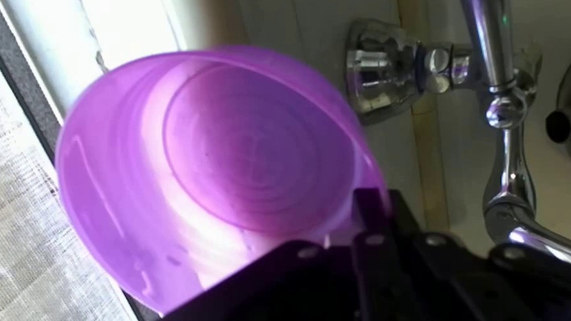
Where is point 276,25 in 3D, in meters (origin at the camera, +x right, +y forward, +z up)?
(-0.004, 0.225, 0.063)

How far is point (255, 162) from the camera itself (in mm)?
190

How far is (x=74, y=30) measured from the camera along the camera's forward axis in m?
0.281

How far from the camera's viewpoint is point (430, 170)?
49.8 cm

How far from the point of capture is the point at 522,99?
0.761ft

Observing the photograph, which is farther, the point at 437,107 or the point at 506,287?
the point at 437,107

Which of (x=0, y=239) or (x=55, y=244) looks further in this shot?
(x=55, y=244)

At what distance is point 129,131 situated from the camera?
0.182 m

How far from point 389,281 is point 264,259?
32 millimetres

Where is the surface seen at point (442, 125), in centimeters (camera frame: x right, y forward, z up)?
(15.9, 48.1, 3.6)

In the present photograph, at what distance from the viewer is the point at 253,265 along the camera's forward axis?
115mm

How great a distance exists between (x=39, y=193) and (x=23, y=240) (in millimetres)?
32

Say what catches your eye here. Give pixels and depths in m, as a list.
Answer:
- white windowsill (124,10): 0.198 m
- bowl (259,153): 0.188 m

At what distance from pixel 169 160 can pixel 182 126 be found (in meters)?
0.017

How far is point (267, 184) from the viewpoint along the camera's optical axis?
7.66 inches

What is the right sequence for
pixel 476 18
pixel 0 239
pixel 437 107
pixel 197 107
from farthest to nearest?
1. pixel 437 107
2. pixel 0 239
3. pixel 476 18
4. pixel 197 107

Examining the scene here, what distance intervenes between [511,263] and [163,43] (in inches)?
5.99

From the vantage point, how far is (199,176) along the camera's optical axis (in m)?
0.198
